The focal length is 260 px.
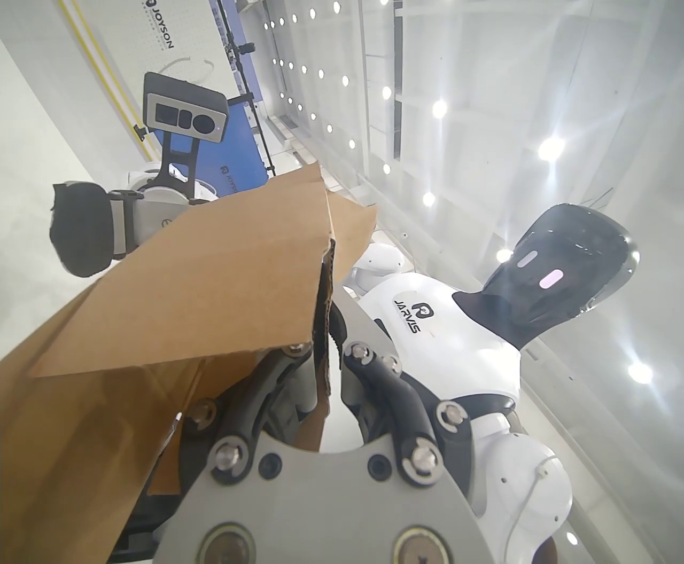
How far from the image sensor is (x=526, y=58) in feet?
10.042

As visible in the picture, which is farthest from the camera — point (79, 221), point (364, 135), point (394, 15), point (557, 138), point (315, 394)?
point (364, 135)

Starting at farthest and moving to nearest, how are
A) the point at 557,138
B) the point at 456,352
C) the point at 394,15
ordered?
the point at 394,15 → the point at 557,138 → the point at 456,352

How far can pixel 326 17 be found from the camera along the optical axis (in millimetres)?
5132

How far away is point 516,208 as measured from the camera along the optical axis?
4.202 m

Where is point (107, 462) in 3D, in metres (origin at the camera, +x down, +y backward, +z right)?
(0.060, -0.081, -0.075)

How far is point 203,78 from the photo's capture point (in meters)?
2.273

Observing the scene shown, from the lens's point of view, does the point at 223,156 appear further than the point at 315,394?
Yes

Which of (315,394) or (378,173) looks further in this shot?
(378,173)

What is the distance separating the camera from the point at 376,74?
4959 millimetres

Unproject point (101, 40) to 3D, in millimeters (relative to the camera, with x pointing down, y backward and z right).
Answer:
(-2059, -1859, -1881)

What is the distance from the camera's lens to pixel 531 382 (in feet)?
16.062

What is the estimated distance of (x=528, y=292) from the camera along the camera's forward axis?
1.393 feet

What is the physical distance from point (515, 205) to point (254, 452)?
542.2cm

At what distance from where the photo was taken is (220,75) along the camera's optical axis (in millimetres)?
2290

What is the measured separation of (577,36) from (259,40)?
665.9 centimetres

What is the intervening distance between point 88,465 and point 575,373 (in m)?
6.257

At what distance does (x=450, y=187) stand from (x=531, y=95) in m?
1.860

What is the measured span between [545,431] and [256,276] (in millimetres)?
6474

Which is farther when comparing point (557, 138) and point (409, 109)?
point (409, 109)

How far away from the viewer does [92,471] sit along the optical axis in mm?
76

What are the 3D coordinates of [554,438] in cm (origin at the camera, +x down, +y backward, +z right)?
(272.9, -429.6, 411.1)

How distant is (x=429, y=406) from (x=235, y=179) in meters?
3.399
